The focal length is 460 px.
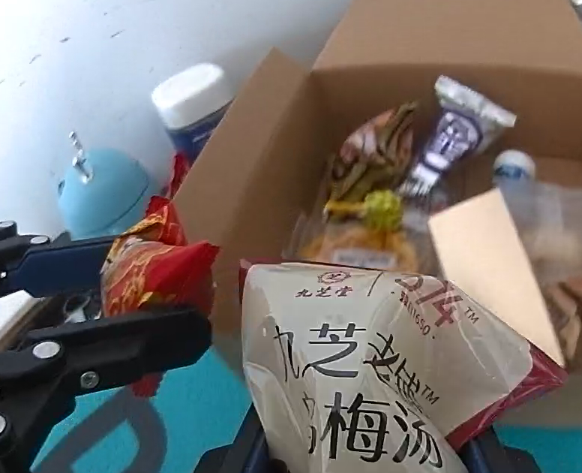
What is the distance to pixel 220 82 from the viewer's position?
1.325 ft

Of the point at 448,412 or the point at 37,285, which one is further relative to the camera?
the point at 37,285

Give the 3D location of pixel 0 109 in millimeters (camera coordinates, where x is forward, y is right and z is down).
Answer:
(356, -272, -122)

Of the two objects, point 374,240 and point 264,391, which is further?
point 374,240

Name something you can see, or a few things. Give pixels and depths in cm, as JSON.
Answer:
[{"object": "white plum-drink pouch", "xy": [370, 399], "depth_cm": 8.3}]

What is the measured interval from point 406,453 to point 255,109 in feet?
0.857

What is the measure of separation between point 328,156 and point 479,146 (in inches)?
5.37

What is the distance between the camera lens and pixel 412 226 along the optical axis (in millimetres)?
306

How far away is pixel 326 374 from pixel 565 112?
32.1cm

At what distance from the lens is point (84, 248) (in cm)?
15.5

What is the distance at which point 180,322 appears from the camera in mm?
122

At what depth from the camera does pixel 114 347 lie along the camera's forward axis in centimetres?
11.1

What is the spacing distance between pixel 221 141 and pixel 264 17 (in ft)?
0.912

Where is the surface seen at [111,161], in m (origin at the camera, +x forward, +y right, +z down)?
(0.350, -0.146, -0.062)

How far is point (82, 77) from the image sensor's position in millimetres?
394

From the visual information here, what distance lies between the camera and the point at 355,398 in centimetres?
8.4

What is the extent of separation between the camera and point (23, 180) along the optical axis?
0.398m

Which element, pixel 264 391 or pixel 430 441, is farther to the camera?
pixel 264 391
